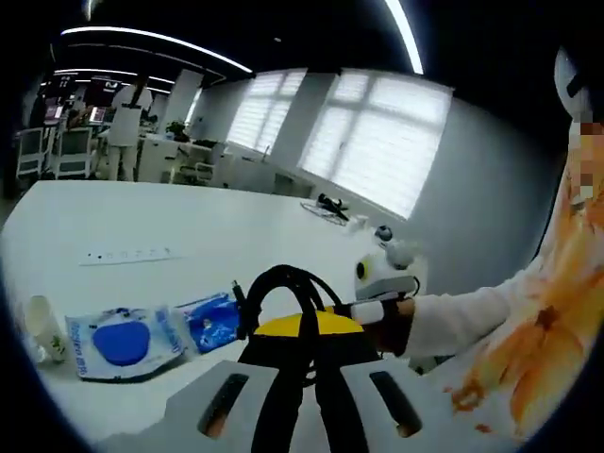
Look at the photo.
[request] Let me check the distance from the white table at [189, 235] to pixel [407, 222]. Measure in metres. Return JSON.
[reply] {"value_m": 2.101}
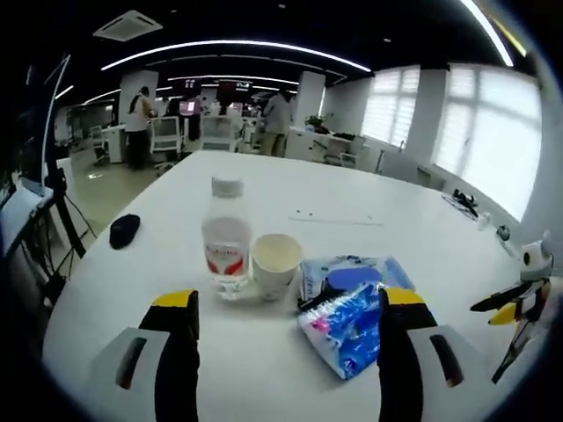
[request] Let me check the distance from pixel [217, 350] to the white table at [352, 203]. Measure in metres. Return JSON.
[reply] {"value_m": 0.569}
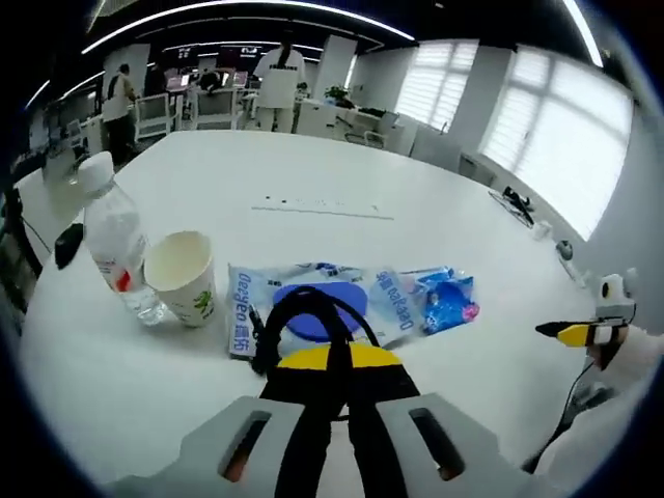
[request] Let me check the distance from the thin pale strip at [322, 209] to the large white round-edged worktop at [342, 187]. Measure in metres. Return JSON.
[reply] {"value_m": 0.129}
